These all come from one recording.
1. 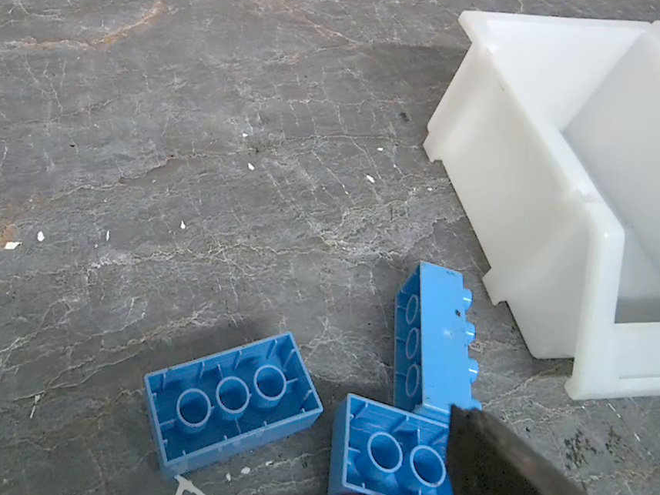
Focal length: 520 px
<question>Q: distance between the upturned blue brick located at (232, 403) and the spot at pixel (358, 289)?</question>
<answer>I'd say 9.4 centimeters.</answer>
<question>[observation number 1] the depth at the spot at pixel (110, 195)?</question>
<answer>26.2 centimeters from the camera.</answer>
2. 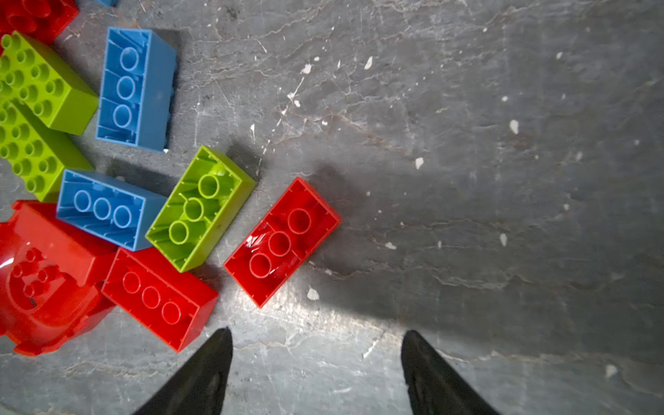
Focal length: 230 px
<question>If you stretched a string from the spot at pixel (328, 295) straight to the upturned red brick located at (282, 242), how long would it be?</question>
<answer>Approximately 4.4 centimeters.</answer>
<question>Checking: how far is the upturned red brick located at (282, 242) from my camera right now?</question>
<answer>That's 13.0 centimeters.</answer>
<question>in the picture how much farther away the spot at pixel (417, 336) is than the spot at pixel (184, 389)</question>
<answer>by 2.2 centimeters</answer>
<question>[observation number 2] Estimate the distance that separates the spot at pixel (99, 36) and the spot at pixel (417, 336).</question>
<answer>Roughly 26.9 centimeters in a straight line.</answer>
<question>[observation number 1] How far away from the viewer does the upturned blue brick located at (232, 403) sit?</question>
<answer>Approximately 21.0 centimeters.</answer>
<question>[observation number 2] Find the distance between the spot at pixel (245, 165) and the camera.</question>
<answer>About 15.2 centimeters from the camera.</answer>
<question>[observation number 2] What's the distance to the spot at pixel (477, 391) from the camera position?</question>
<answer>12.9 centimeters or so.</answer>
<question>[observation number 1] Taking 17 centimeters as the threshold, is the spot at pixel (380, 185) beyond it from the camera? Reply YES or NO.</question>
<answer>YES</answer>
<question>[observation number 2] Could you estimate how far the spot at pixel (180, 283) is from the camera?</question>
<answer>It's about 14.1 centimeters away.</answer>
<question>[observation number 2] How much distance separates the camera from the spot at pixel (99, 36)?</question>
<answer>Around 17.0 centimeters.</answer>
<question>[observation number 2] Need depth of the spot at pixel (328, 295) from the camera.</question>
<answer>Looks like 14.3 centimeters.</answer>
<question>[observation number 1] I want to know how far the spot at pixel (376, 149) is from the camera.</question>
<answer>33.8 centimeters from the camera.</answer>
